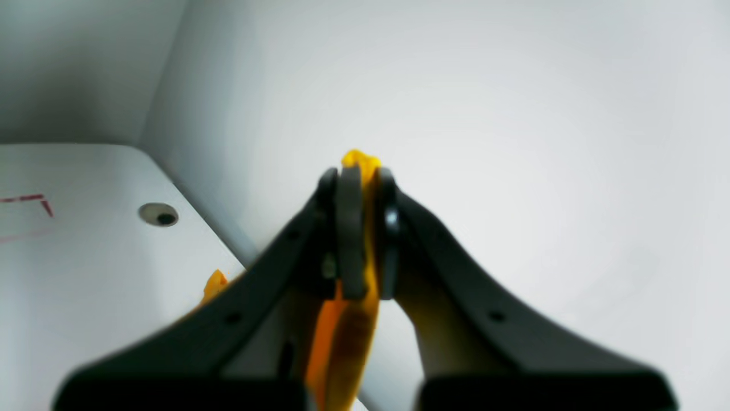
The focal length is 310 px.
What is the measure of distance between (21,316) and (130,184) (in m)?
0.348

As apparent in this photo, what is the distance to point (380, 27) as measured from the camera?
1.774 ft

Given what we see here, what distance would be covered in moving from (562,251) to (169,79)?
923mm

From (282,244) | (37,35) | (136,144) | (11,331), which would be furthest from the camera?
(136,144)

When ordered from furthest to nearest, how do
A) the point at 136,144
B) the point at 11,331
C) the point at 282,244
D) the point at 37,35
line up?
1. the point at 136,144
2. the point at 37,35
3. the point at 11,331
4. the point at 282,244

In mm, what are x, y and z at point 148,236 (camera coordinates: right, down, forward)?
(-422, 60, 605)

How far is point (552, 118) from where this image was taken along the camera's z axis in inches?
17.92

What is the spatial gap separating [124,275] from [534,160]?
0.690m

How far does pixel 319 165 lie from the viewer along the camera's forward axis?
2.055 feet

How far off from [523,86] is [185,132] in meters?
0.747

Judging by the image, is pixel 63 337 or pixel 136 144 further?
pixel 136 144

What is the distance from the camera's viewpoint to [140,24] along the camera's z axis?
26.96 inches

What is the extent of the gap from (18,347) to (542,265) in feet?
2.366

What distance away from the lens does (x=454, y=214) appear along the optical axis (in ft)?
1.747

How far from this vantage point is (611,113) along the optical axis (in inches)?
16.73

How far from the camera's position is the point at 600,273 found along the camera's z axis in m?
0.459

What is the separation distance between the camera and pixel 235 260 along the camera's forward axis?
26.16 inches

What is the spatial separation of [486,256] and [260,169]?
493 millimetres

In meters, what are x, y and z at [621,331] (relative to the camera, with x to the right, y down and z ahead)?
(0.378, 0.186, 0.457)

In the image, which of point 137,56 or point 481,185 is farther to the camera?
point 137,56

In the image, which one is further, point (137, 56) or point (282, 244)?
point (137, 56)

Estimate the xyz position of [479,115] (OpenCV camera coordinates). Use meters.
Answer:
(0.180, -0.143, 0.495)

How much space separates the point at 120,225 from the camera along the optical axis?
1.944 ft
